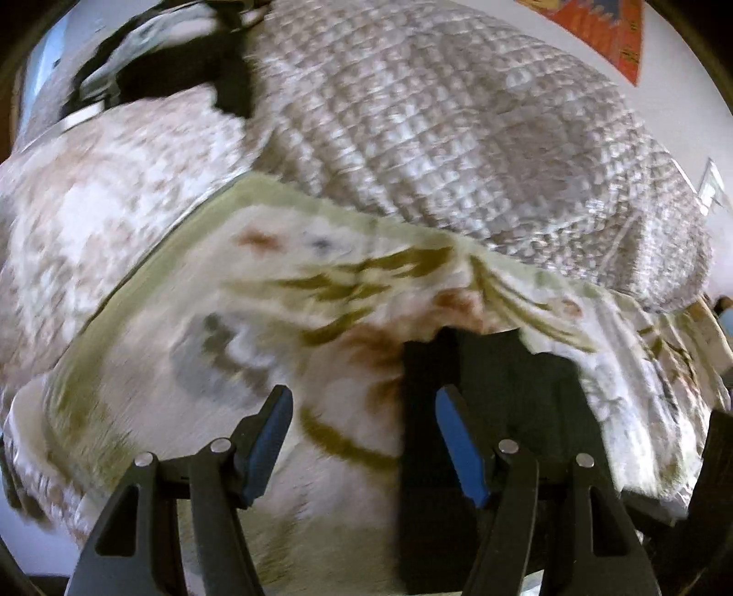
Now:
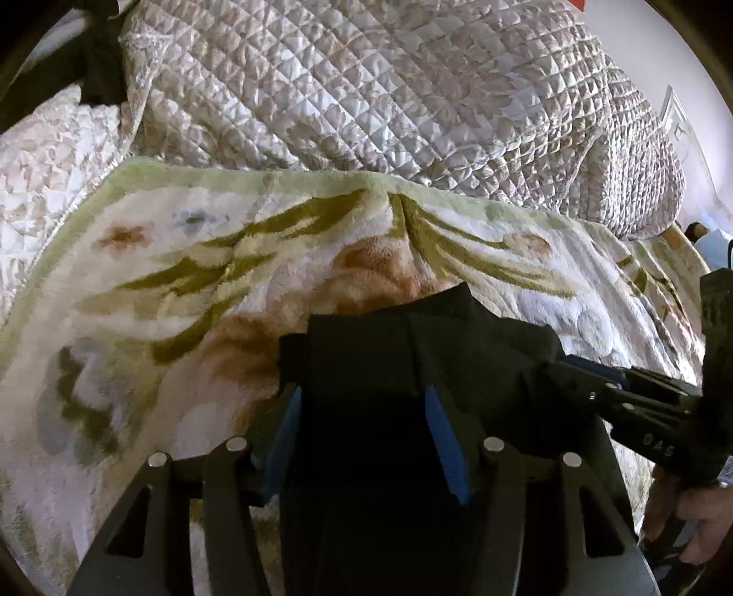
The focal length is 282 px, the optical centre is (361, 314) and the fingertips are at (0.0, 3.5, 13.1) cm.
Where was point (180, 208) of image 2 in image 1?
[307, 231]
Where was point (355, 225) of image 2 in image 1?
[445, 276]
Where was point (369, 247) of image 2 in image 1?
[456, 294]
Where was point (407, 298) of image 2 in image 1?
[479, 333]
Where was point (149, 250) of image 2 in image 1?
[287, 258]
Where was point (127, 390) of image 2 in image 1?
[283, 359]
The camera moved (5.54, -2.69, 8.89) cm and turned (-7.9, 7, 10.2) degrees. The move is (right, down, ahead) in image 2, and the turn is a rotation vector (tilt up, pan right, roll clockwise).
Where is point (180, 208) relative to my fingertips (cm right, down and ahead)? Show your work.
Same point in image 1: (307, 231)
Lens distortion: too large to triangulate
Depth by eye ≈ 23.9 cm
Right of the camera ≈ -19.2 cm
Down from the camera ≈ -11.2 cm
Offset = (right, down, depth) - fingertips = (-19.2, -11.2, 23.9) - (0.0, 3.5, 13.1) = (-19.2, -14.7, 10.8) cm
Would the fingertips close on that exact spot? no
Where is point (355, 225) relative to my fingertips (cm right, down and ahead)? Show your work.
Same point in image 1: (445, 276)
Lens distortion: too large to triangulate
Depth by eye ≈ 25.8 cm
Right of the camera ≈ -0.6 cm
Down from the camera ≈ -8.4 cm
Offset = (right, down, depth) - fingertips = (-0.6, -8.4, 25.8) - (0.0, 3.5, 13.1) = (-0.6, -11.9, 12.7) cm
Would the fingertips close on that exact spot? no
